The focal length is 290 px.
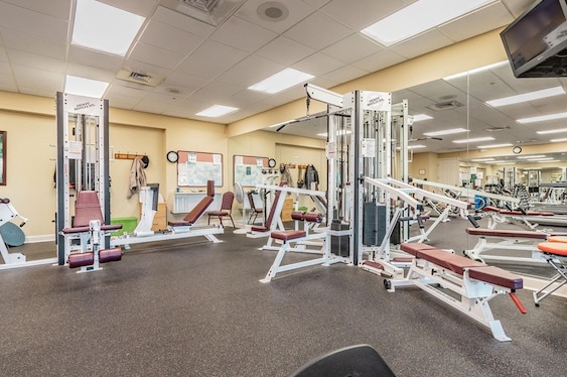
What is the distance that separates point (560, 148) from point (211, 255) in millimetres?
4812

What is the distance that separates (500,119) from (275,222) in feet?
12.2

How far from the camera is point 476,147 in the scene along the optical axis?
393 centimetres

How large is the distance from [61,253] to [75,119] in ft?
6.54

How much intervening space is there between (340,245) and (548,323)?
7.55 ft

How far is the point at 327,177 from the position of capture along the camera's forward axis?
437 centimetres

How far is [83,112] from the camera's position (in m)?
4.37

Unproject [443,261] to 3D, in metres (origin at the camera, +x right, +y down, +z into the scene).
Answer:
(1.29, 0.59, 2.27)

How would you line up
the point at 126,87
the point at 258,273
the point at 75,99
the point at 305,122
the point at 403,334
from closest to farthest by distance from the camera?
the point at 403,334
the point at 258,273
the point at 75,99
the point at 126,87
the point at 305,122

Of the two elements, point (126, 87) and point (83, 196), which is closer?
point (83, 196)

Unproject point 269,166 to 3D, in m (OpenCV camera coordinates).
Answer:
(-0.39, -0.61, 8.45)

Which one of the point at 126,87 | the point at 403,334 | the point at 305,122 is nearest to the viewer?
the point at 403,334

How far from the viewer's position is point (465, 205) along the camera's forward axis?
251cm

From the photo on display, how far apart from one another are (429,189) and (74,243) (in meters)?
5.53

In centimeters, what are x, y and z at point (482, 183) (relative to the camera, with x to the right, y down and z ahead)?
(270, -6, 382)

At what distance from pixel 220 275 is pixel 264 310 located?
1227mm

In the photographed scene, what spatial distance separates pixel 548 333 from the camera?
199 cm

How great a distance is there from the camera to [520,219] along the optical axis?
3.53 metres

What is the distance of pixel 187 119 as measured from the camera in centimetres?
791

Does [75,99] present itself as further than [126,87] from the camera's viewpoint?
No

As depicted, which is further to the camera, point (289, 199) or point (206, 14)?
point (289, 199)

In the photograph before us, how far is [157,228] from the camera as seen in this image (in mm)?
7058

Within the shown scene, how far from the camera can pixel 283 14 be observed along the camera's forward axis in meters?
3.25
